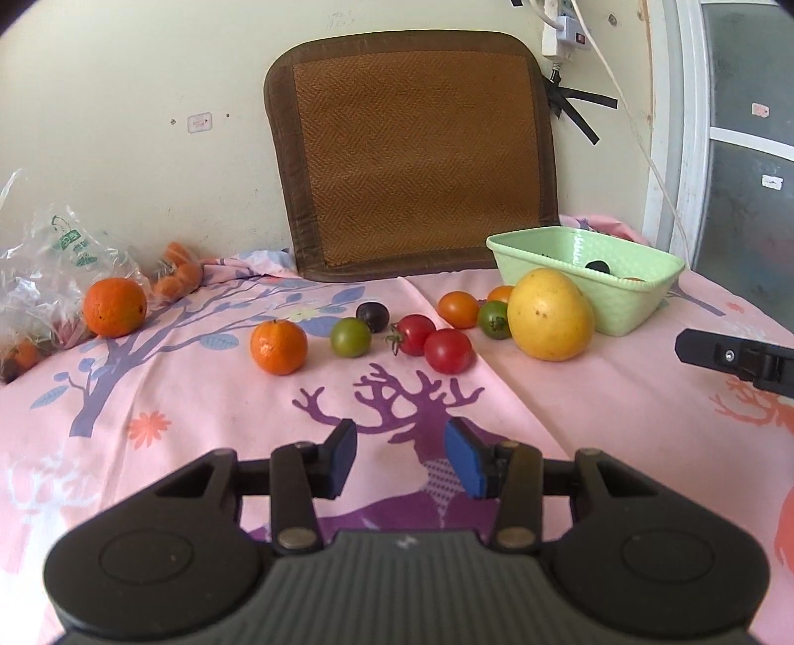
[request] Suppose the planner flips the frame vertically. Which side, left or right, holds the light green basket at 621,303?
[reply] Right.
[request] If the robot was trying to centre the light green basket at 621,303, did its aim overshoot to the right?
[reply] No.
